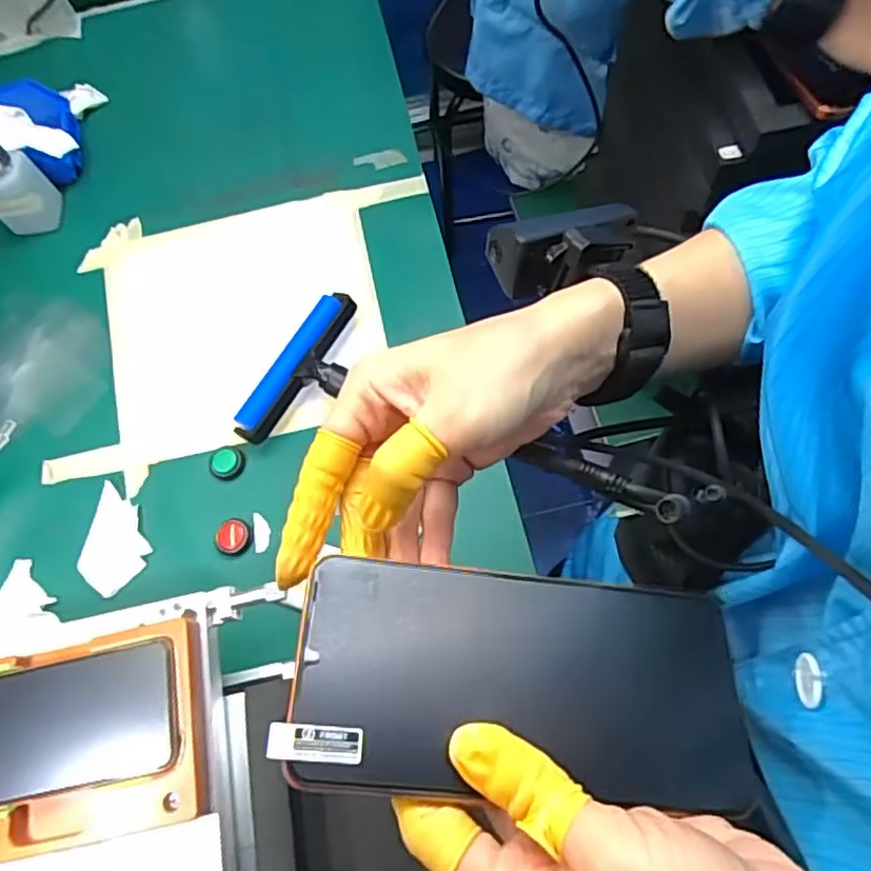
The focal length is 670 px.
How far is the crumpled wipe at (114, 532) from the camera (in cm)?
59.9
